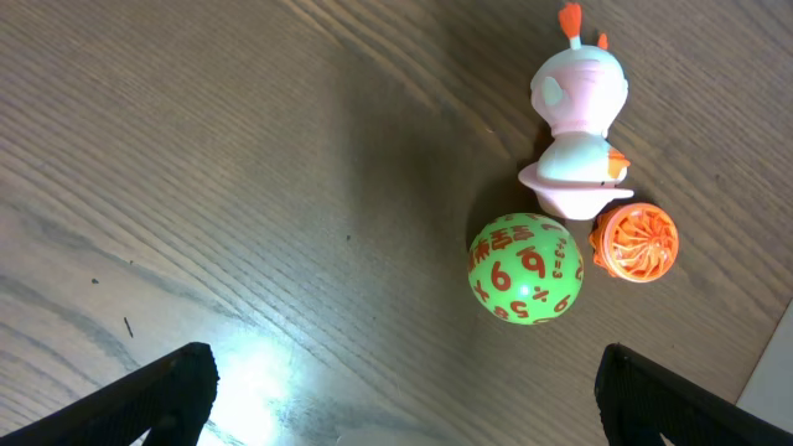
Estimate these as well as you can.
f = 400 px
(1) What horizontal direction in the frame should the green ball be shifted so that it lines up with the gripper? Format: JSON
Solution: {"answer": "left"}
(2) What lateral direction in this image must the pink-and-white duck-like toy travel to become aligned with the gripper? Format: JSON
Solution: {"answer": "left"}
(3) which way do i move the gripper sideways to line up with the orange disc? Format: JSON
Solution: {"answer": "right"}
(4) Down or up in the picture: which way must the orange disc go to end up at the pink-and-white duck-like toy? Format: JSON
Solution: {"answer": "up"}
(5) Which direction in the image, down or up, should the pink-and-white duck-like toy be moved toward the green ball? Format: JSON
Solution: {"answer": "down"}
